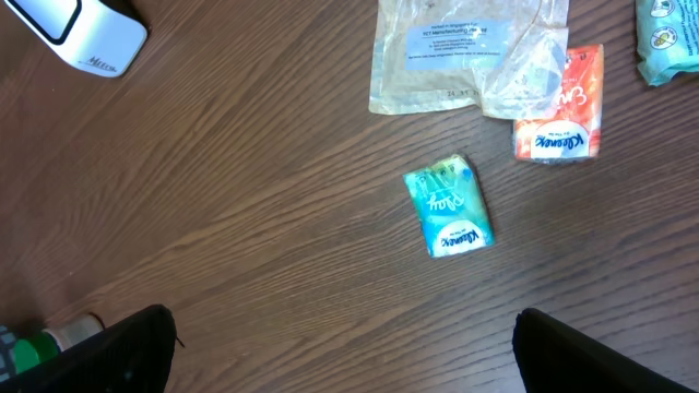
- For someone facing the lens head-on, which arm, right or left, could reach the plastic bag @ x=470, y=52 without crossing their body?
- Left.
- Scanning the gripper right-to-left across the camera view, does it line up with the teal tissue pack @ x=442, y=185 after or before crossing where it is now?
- Before.
